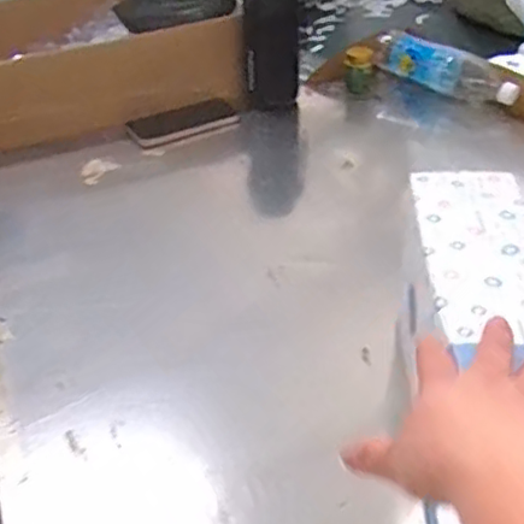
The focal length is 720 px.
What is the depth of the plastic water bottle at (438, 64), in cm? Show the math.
Edges: (376, 48), (519, 94)
Real size: about 22.3 cm
Apparent size = sqrt((519 - 376)^2 + (94 - 48)^2) = 150 px
Depth = focal length * real size / apparent size = 720 * 22.3 / 150 = 107.0 cm
